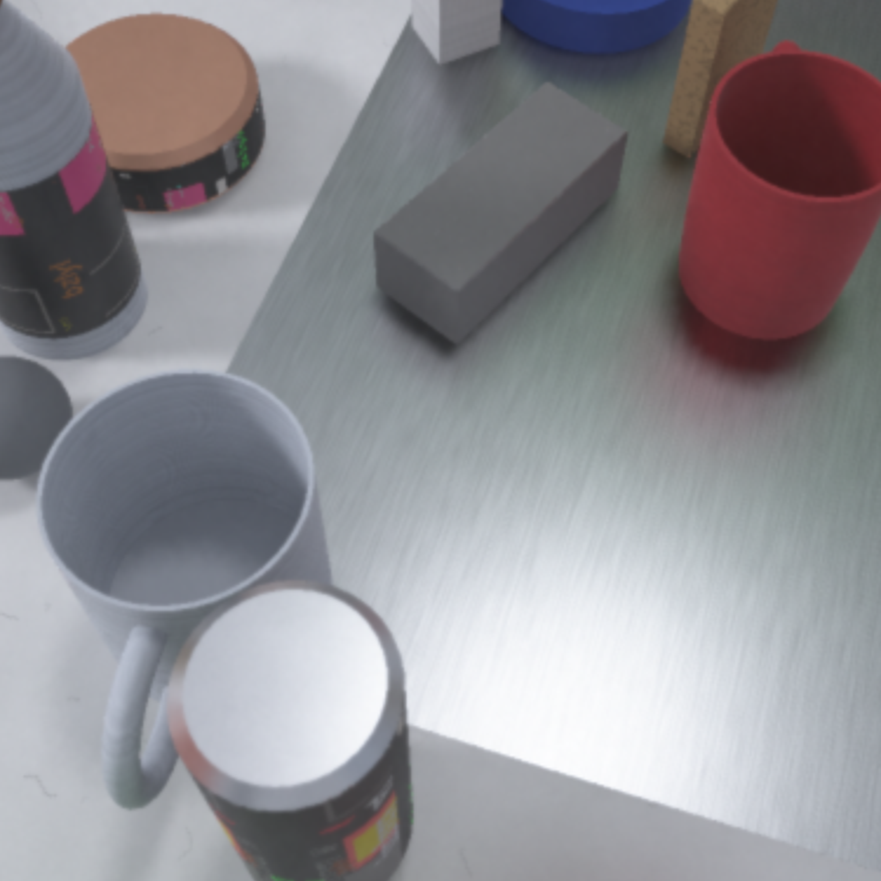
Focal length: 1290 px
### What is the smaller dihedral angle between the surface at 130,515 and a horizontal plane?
90 degrees

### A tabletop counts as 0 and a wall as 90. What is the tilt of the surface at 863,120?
90 degrees

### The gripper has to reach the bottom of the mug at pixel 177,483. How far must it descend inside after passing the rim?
8.4 cm

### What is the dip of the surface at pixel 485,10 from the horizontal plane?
90 degrees

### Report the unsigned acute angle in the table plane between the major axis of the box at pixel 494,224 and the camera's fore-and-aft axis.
41 degrees

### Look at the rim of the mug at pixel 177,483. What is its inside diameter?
7.3 cm

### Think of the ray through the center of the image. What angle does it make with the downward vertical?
29 degrees

